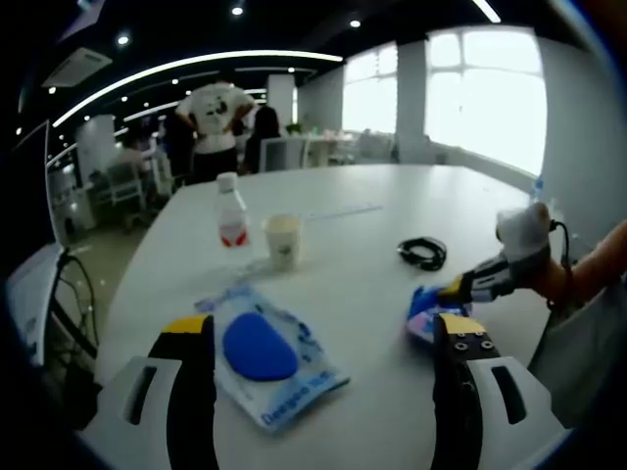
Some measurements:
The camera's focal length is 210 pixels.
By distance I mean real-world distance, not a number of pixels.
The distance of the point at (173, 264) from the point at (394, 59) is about 3841 millimetres.
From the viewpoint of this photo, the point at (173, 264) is 348 millimetres away.
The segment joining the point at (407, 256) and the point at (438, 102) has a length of 2760 millimetres.
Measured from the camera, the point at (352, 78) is 3499 millimetres away.
